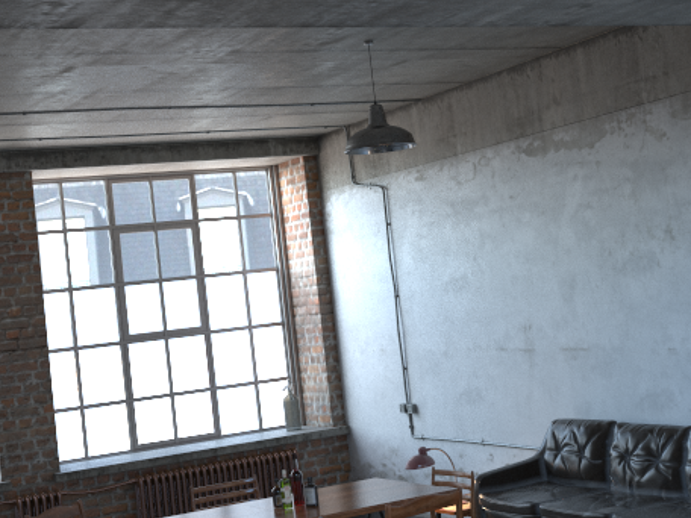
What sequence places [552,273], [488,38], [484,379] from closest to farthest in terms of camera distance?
[488,38] → [552,273] → [484,379]

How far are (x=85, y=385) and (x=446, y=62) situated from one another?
218 inches

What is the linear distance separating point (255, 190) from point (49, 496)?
4087 millimetres

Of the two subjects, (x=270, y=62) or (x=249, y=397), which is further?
(x=249, y=397)

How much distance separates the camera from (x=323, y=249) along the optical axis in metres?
14.3

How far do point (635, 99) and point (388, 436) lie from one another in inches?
199

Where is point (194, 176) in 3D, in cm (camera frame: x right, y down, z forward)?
(-162, -89, 1449)

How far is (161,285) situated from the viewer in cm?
1420

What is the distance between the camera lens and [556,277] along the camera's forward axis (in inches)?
421

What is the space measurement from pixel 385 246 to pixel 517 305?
7.32ft

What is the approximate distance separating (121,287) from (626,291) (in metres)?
5.99

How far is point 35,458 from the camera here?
12722 millimetres

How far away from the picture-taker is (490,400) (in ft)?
38.5

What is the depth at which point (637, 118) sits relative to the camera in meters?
9.66

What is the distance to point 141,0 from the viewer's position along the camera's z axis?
531cm

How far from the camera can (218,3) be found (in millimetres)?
5513

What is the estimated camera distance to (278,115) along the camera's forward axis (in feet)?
40.6

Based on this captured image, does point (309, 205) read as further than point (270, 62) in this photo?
Yes

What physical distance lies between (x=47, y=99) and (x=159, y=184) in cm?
422

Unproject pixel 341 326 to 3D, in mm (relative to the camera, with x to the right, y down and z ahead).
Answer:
(-38, 701, 14116)

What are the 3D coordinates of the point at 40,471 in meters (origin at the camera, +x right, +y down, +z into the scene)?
(-2.86, 1.99, 12.74)

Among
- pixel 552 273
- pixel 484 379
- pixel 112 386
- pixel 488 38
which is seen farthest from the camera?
pixel 112 386

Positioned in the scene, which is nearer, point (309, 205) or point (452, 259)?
point (452, 259)
